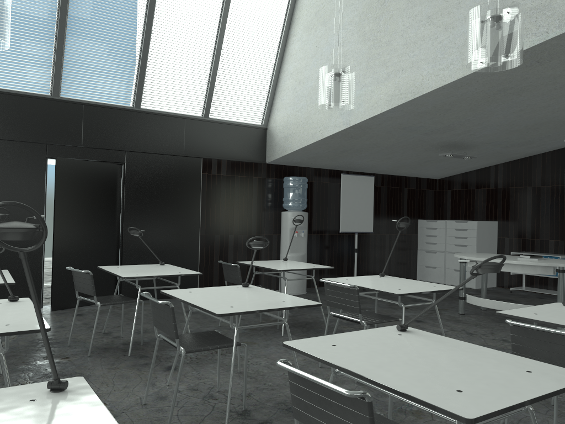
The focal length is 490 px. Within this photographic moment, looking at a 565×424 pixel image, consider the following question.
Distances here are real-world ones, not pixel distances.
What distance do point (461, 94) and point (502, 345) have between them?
2.55 m

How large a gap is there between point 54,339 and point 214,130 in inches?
145

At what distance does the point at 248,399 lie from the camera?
3.16 meters

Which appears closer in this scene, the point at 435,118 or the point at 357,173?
the point at 435,118

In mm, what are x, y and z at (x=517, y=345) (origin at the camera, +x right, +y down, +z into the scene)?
(1156, 656, 2410)

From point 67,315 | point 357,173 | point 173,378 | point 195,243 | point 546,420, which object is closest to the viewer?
point 546,420

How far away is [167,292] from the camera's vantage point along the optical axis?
10.7ft

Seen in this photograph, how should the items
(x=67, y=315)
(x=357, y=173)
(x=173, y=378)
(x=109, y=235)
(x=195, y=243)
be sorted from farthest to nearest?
(x=357, y=173) → (x=195, y=243) → (x=109, y=235) → (x=67, y=315) → (x=173, y=378)

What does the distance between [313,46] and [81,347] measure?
15.6ft

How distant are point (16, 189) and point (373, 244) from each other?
573 centimetres

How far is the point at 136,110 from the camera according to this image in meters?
6.47

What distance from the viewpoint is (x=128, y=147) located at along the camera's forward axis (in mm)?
6407

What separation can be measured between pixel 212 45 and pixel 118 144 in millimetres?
1889

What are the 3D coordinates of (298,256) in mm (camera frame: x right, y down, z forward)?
(244, 666, 7337)

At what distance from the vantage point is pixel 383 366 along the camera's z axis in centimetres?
173

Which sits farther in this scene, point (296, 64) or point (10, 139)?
point (296, 64)

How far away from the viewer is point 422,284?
392 centimetres

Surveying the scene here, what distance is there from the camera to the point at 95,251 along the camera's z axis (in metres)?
6.15

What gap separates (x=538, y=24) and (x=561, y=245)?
480 centimetres

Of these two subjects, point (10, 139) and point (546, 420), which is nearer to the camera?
point (546, 420)

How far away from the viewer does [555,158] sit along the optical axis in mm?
7862

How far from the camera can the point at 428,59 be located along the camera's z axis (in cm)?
502

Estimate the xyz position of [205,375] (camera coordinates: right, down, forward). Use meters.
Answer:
(-0.56, 1.20, 3.59)
